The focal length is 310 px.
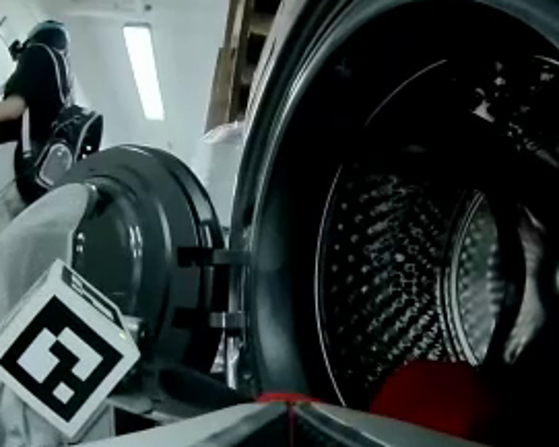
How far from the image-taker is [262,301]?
0.34 meters

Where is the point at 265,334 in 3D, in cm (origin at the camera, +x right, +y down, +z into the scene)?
(-1.7, 12.3, 33.0)

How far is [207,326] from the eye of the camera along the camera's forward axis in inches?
14.34

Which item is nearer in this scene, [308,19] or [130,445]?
[130,445]

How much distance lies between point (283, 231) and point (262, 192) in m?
0.05

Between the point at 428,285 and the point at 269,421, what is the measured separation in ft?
1.80

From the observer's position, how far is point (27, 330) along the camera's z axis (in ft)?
0.43

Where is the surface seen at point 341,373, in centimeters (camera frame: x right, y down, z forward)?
(7.3, 17.9, 34.0)

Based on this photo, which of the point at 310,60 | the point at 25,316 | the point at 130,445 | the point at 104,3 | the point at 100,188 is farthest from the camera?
the point at 104,3

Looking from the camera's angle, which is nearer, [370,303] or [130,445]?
[130,445]

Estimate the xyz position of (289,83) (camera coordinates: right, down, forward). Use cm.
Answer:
(0.9, -14.5, 30.8)

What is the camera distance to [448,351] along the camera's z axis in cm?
51.2

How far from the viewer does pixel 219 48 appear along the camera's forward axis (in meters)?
2.24

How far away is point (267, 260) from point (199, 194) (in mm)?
149

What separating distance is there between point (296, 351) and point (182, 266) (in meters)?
0.18

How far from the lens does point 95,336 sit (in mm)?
146

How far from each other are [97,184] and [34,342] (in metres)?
0.38

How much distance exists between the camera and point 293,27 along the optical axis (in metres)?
0.28

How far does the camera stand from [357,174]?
1.224 feet

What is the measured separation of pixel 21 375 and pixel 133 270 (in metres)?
0.28

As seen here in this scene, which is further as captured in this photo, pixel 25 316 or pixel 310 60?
pixel 310 60

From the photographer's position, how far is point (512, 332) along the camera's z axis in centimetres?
43.0

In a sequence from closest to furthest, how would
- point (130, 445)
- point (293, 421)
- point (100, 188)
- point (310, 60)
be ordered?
point (130, 445)
point (293, 421)
point (310, 60)
point (100, 188)
